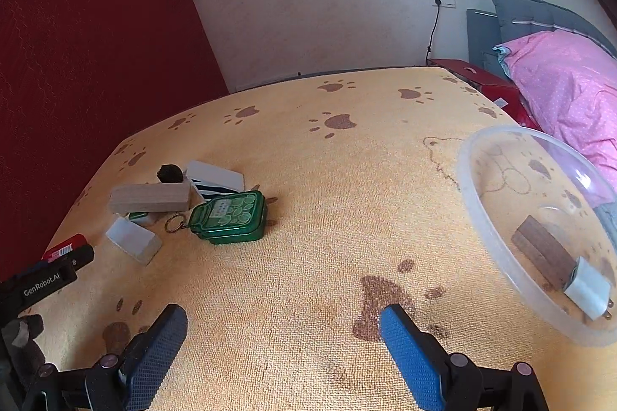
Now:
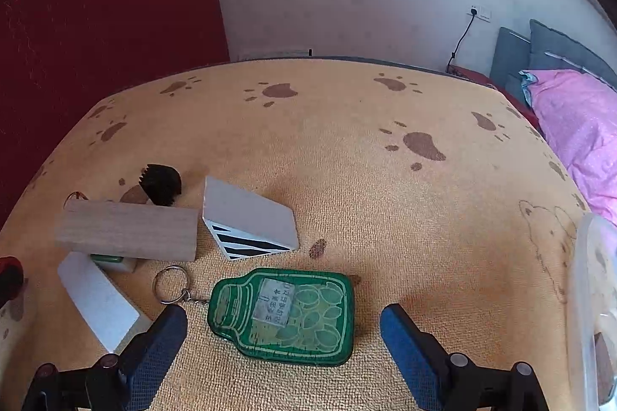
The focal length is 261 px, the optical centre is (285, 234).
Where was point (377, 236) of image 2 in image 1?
[290, 176]
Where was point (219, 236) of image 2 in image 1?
[197, 187]
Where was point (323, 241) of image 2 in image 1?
[258, 185]
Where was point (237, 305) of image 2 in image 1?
[203, 214]
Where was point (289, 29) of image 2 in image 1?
[276, 57]
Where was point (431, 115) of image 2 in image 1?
[356, 101]
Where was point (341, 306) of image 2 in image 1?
[253, 203]
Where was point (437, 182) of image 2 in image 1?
[343, 140]
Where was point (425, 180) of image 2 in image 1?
[333, 141]
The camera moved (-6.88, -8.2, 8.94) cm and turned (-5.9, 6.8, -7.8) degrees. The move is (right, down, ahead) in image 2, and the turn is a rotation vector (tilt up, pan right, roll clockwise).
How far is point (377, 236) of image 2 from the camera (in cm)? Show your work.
Match in image 1: (290, 176)
Lens distortion: small
With the camera's turn undone = (290, 176) rotated by (5.9, -6.8, 7.8) degrees = (269, 146)
Parallax in x = 269 − 377 = -108 px
Pixels from centre = 269 − 285 = -16 px
Depth = (focal length × move right − pixels from centre × move ahead) / parallax = (261 × (-6.88) − (-16) × 8.94) / (-108) = (-1795.68 − (-143.04)) / (-108) = -1652.64 / (-108) = 15.3 cm
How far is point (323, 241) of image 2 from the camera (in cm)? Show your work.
Match in image 1: (258, 185)
Lens distortion: small
With the camera's turn undone = (258, 185) rotated by (5.9, -6.8, 7.8) degrees = (234, 150)
Parallax in y = 150 − 241 = -91 px
Pixels from centre = 150 − 234 = -84 px
Depth = (focal length × move down − pixels from centre × move ahead) / parallax = (261 × (-8.2) − (-84) × 8.94) / (-91) = (-2140.2 − (-750.96)) / (-91) = -1389.24 / (-91) = 15.3 cm
